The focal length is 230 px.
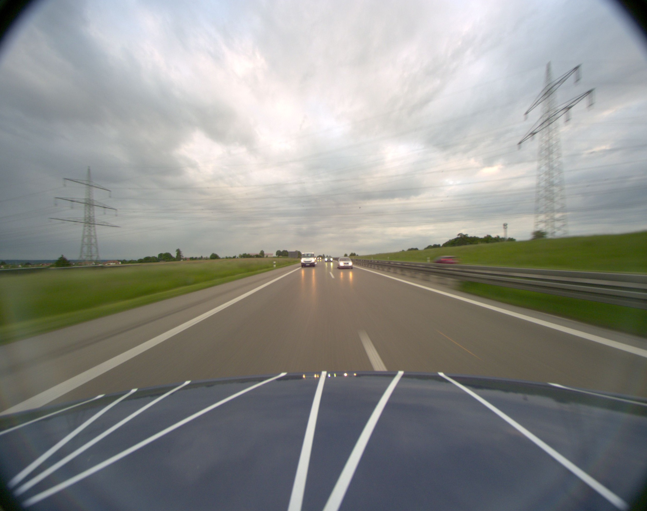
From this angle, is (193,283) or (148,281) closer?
(148,281)

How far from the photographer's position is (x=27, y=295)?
7171 millimetres

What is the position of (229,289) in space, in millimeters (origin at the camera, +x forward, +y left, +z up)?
(12044, 5072, -1677)

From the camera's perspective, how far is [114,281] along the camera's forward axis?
36.6ft

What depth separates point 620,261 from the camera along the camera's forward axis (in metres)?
19.1

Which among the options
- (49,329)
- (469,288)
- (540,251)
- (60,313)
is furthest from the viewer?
(540,251)

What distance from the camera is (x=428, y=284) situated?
12.8 meters

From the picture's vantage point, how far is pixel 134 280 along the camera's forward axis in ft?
40.7

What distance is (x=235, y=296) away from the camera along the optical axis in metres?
9.95

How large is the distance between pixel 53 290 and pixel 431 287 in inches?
601

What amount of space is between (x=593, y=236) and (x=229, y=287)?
4095cm

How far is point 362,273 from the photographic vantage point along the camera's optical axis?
19.5 m

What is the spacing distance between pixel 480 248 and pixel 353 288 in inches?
1723

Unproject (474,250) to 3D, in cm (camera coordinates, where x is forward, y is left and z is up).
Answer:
(4385, -2890, 146)

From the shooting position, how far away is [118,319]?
21.8 ft

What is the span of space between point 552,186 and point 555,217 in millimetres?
8973

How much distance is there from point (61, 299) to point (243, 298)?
5.92 m

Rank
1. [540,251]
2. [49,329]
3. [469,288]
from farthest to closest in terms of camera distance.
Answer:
[540,251] → [469,288] → [49,329]

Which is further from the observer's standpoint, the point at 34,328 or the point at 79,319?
the point at 79,319

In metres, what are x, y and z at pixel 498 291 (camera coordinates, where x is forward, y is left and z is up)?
(8.55, -6.53, -1.26)

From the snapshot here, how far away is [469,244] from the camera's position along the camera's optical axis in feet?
180

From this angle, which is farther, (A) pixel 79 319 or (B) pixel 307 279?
(B) pixel 307 279

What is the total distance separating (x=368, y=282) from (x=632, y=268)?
842 inches
